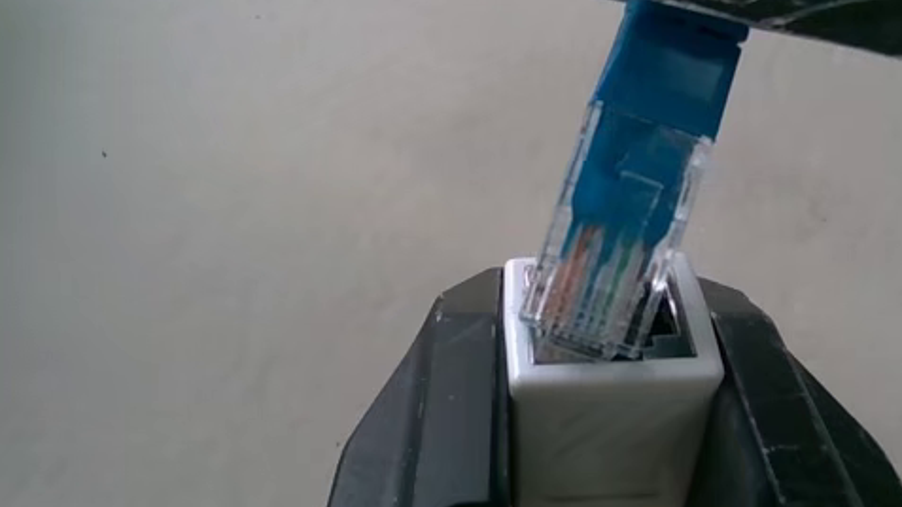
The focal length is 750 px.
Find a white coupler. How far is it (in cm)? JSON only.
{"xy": [606, 430], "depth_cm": 7.2}
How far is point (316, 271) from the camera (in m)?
0.11
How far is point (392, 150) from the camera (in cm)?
12.5
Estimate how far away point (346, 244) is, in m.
0.11
